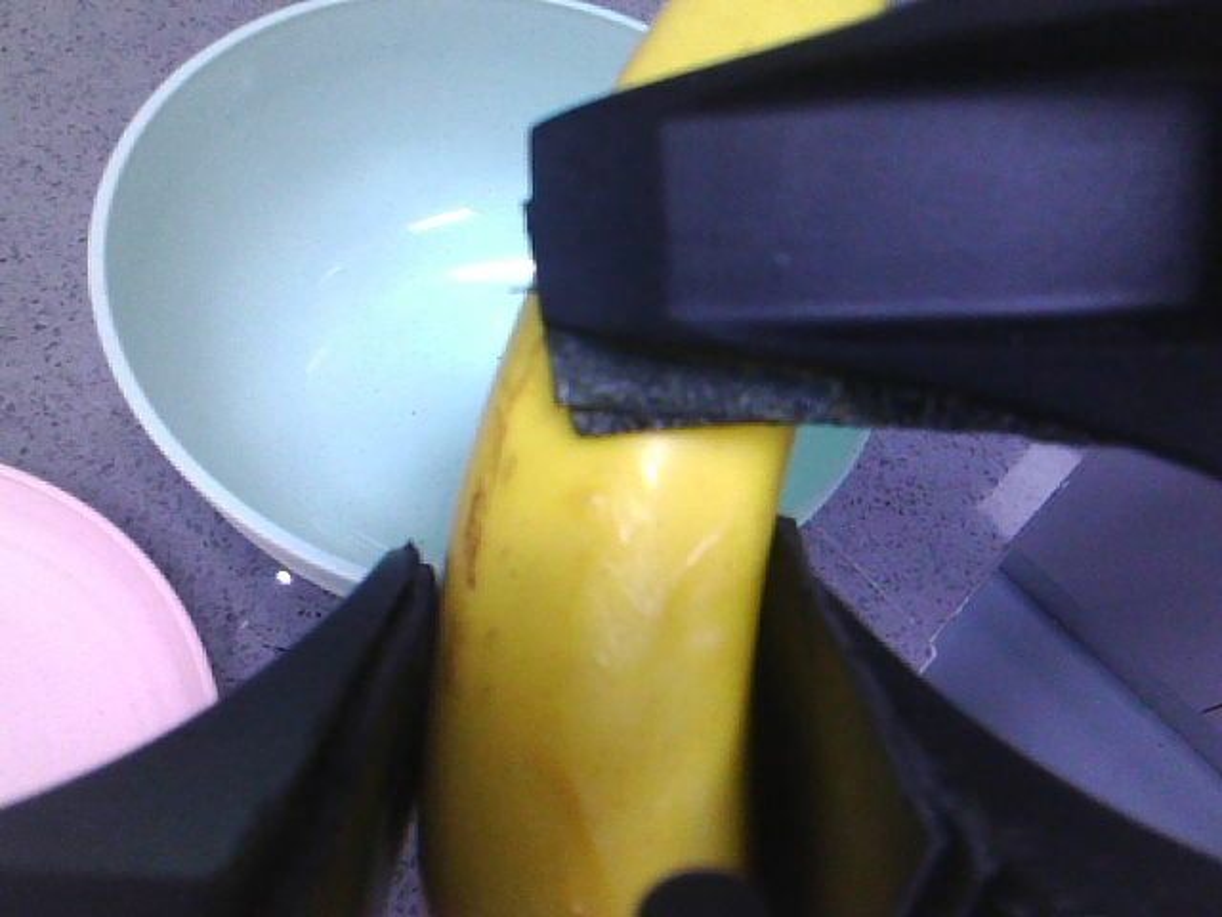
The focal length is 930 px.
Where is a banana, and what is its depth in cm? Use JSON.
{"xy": [587, 744], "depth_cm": 9.9}
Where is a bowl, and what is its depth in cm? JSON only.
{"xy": [312, 268], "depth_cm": 29.6}
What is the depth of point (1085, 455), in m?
0.366
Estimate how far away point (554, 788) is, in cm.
9.9
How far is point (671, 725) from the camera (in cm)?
10.0
